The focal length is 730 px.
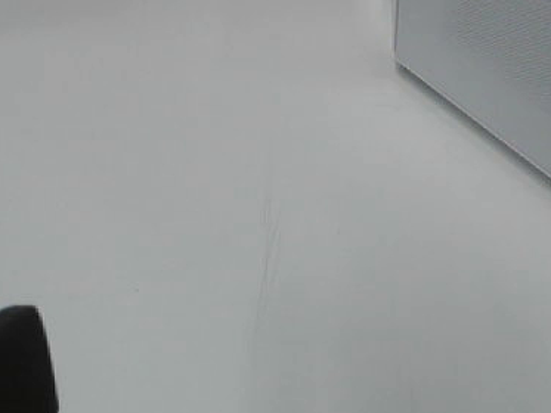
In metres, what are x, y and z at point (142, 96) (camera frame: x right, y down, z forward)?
(-0.100, -0.084, 0.562)

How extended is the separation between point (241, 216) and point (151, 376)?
117 mm

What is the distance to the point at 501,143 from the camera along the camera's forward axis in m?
0.498

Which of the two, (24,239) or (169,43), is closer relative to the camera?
(24,239)

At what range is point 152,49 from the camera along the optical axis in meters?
0.599

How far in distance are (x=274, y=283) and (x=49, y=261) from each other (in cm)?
14.0

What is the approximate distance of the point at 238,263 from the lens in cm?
45.3

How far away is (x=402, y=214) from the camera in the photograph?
0.465 meters

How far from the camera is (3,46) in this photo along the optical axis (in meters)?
0.618

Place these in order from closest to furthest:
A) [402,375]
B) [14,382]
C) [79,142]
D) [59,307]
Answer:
1. [14,382]
2. [402,375]
3. [59,307]
4. [79,142]

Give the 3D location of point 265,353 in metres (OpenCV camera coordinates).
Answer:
(-0.005, 0.081, 0.411)

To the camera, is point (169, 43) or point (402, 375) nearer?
point (402, 375)

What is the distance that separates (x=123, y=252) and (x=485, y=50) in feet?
0.866

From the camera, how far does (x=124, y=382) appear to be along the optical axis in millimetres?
409

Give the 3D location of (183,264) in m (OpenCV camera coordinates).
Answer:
(-0.055, 0.035, 0.456)

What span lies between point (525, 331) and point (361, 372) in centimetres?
9.6

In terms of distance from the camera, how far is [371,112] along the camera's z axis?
52.9 centimetres

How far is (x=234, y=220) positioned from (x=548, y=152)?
0.210 meters

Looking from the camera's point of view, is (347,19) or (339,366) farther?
(347,19)

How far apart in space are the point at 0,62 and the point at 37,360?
533 millimetres

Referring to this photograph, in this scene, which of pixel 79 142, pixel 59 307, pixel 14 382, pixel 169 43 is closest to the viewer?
pixel 14 382

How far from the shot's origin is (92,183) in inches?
20.01

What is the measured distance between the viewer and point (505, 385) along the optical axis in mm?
384
